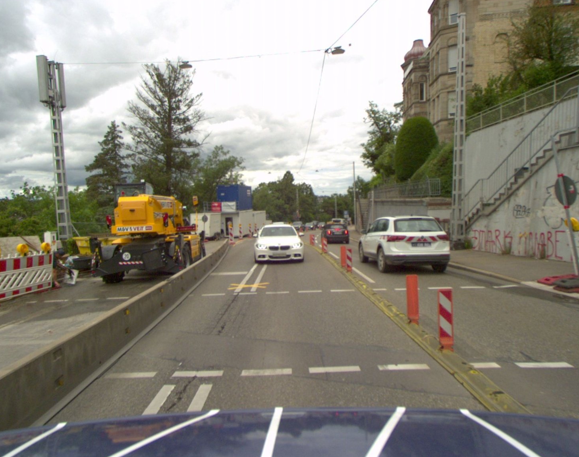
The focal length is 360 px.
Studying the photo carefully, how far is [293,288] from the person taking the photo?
9071mm

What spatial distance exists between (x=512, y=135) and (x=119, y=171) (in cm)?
3284

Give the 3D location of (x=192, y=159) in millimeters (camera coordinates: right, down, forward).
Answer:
(-9630, -6798, 35267)

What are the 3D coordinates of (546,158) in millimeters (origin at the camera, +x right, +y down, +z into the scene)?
(7617, -2074, 10979)

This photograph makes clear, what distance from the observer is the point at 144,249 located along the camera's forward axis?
9710 mm

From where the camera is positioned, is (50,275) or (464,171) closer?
(50,275)

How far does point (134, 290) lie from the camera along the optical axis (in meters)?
9.50

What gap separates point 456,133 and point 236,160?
3079 cm

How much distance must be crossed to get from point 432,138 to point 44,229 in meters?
23.2

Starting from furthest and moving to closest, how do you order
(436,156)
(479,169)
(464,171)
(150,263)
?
(436,156), (464,171), (479,169), (150,263)

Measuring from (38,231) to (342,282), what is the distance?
1379 centimetres

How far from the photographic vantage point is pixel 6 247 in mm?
12335

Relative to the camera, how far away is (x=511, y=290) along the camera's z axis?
8.24 m

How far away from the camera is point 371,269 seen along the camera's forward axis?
1209cm

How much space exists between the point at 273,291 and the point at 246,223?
106 feet

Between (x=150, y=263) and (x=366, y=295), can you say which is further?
(x=150, y=263)

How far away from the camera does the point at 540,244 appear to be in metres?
11.1

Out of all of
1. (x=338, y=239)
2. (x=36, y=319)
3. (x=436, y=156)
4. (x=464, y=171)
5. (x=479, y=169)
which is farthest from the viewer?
(x=338, y=239)

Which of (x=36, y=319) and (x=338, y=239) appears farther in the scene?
(x=338, y=239)

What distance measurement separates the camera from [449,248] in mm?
8802

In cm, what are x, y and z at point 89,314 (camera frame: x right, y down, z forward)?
(-400, 172, 712)

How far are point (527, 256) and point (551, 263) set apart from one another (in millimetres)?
896

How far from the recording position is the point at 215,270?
1263 cm
